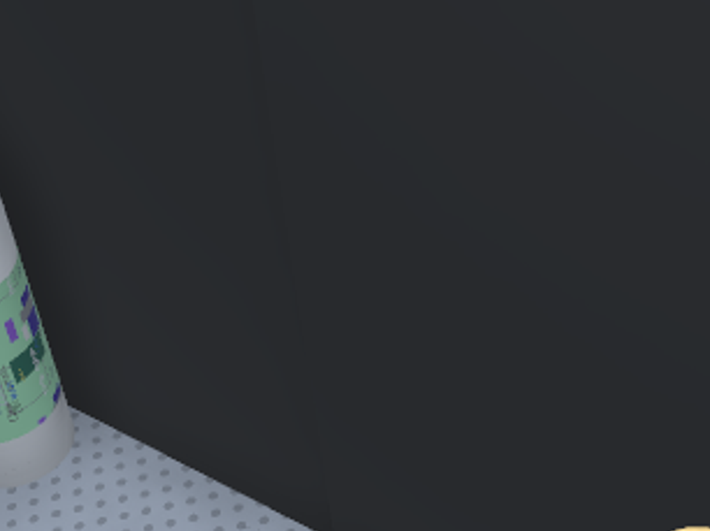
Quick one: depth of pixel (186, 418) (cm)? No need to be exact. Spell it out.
seventy-two centimetres
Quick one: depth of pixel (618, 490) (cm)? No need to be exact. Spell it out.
fifty-three centimetres
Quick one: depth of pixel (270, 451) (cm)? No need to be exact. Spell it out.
sixty-nine centimetres
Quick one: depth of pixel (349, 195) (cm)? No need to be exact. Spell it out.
fifty-one centimetres
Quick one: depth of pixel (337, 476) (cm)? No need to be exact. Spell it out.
sixty-five centimetres
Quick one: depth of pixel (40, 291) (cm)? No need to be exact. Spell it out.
seventy-four centimetres
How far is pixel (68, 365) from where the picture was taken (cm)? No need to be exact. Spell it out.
seventy-eight centimetres
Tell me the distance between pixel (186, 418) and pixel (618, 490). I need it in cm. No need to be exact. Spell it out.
twenty-nine centimetres
